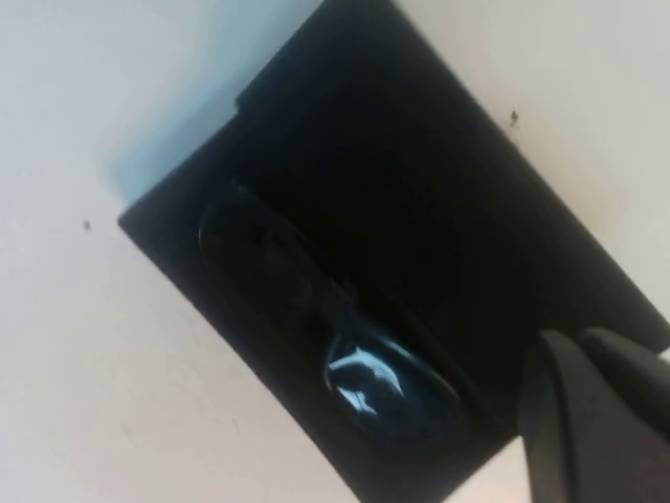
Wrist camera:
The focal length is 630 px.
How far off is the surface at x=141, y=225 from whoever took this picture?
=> 267 mm
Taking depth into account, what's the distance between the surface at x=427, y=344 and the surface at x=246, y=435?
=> 92 mm
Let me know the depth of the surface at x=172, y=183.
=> 267 mm
